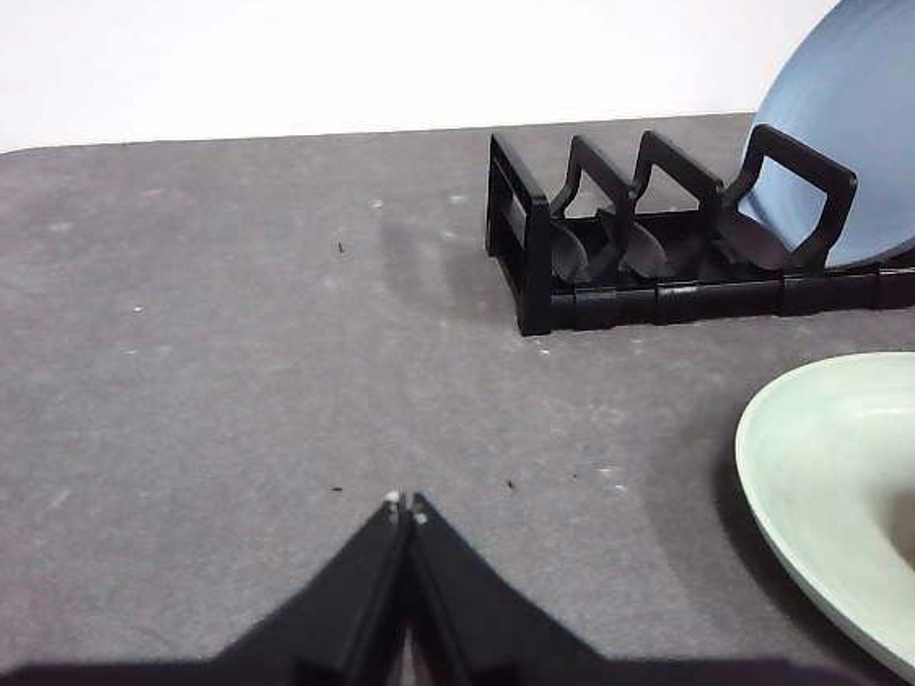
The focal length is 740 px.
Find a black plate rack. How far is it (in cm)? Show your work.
Position in the image: (616, 266)
Endpoints: (487, 236), (843, 223)
Size in the image = sqrt((843 - 487)^2 + (236 - 223)^2) = 356 px
Actual size ≈ 20.5 cm
Depth = focal length * actual size / size in the image = 740 * 20.5 / 356 = 42.6 cm
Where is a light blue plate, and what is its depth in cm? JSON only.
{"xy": [840, 95], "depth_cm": 46.1}
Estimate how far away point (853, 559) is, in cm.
26.5
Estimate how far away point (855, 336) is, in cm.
40.0
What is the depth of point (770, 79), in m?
0.763
